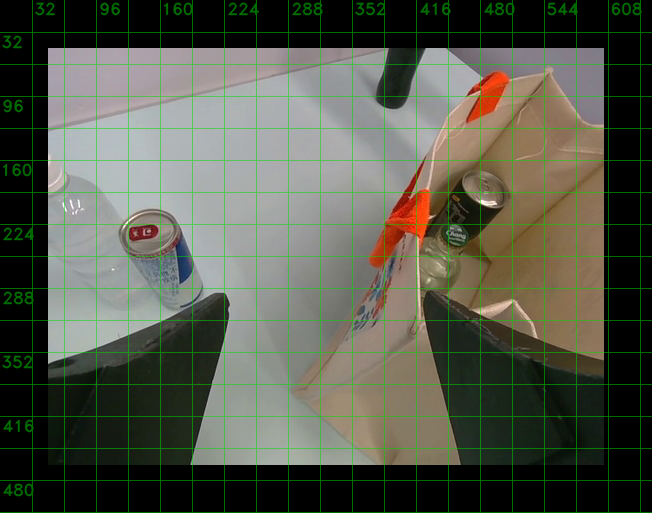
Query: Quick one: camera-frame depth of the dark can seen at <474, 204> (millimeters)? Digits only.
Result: 371
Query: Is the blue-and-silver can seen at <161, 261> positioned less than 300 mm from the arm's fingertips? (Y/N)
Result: Y
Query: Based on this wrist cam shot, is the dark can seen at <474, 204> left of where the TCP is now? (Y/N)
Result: N
